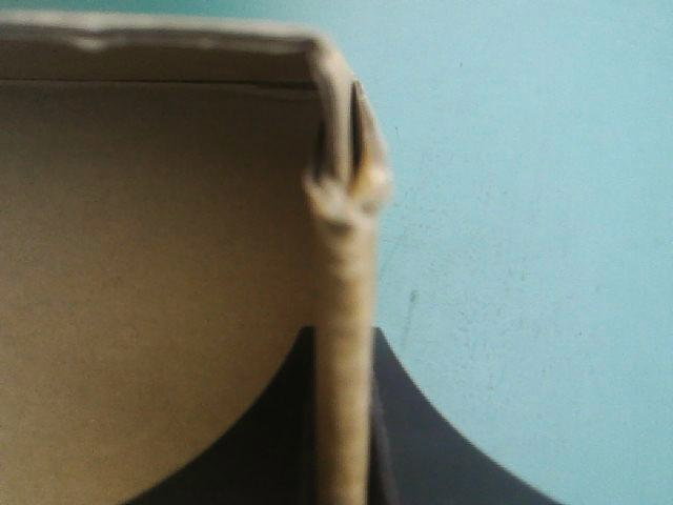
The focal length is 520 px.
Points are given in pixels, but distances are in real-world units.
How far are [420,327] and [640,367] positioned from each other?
0.172m

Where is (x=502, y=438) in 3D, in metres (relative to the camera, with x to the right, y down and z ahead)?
(0.122, 0.154, 0.384)

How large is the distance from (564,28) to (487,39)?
7.4 centimetres

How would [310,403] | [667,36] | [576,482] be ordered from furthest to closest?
[667,36]
[576,482]
[310,403]

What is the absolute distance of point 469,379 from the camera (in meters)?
0.394

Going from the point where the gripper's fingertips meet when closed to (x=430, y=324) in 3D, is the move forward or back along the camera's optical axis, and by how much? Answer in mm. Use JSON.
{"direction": "forward", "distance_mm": 281}

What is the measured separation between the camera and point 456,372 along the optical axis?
0.395 metres

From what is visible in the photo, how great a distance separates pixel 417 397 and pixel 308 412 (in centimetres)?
1.9

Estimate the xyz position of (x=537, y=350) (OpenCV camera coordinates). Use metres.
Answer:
(0.156, 0.095, 0.403)

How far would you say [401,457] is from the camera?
71 mm

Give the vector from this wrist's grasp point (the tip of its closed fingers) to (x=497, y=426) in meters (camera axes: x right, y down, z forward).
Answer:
(0.118, 0.114, 0.264)

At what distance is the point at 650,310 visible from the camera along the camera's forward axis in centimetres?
41.6

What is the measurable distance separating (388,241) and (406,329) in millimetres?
71

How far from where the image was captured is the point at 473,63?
470 millimetres

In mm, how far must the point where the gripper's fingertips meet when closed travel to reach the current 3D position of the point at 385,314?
286

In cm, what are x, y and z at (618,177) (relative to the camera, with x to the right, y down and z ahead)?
(24.2, -4.3, 44.7)

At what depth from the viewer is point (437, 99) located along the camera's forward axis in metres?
0.458

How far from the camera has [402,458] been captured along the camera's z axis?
7.0 centimetres

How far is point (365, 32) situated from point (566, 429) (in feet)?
1.200

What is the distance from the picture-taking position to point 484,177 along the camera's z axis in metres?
0.441

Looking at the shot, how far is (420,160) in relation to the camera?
1.448ft

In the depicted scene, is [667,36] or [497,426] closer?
[497,426]

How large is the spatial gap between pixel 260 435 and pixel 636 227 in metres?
0.444

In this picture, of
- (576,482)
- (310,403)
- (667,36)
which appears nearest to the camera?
(310,403)

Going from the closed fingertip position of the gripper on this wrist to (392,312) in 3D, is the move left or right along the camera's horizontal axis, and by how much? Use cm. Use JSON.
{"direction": "right", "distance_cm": 4.3}

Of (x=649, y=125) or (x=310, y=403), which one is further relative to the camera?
(x=649, y=125)

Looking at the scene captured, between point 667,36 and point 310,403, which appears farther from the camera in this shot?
point 667,36
